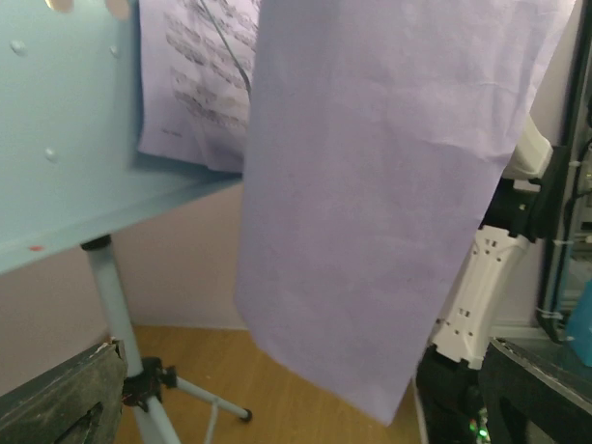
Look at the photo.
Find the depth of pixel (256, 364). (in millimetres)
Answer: 762 millimetres.
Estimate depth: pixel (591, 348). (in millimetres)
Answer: 692 millimetres.
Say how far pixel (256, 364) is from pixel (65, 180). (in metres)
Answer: 0.604 metres.
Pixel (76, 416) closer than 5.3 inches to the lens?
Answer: Yes.
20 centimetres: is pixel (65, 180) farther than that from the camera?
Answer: Yes.
